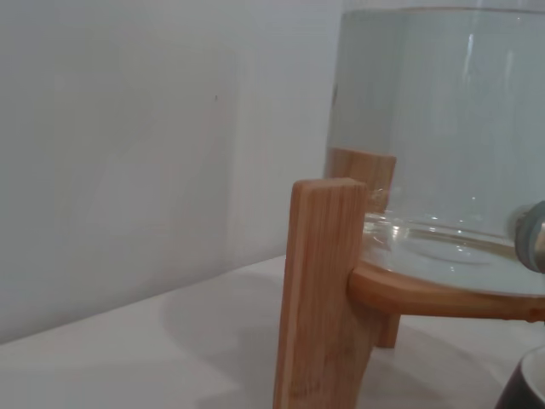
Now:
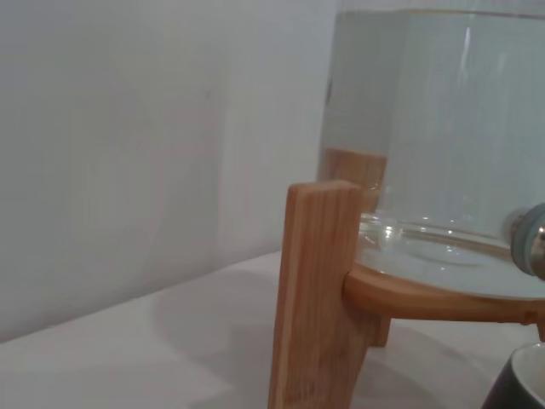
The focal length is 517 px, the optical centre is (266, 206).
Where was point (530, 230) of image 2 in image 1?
[534, 227]
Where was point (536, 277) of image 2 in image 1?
[541, 274]
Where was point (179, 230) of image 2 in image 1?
[189, 232]
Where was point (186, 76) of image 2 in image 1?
[196, 79]
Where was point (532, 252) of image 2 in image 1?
[536, 249]
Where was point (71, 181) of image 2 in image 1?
[83, 182]
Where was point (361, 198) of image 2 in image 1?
[366, 197]
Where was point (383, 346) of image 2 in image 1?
[392, 347]
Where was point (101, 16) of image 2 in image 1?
[113, 20]
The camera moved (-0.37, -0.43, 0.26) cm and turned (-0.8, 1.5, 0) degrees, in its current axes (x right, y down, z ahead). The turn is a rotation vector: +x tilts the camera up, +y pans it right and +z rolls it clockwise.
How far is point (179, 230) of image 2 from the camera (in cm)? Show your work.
In image 1: (189, 232)
Lens distortion: small
Without the rotation = (189, 232) rotated by (0.8, -1.5, 0) degrees = (175, 225)
Parallax in y = 225 - 230 = -5 px, too small to triangulate
Depth ~ 44.9 cm
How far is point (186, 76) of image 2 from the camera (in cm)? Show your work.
In image 1: (196, 79)
Lens distortion: small
Without the rotation = (196, 79) rotated by (0.8, -1.5, 0) degrees = (182, 71)
Parallax in y = 71 - 76 = -5 px, too small to triangulate
Depth ~ 40.9 cm
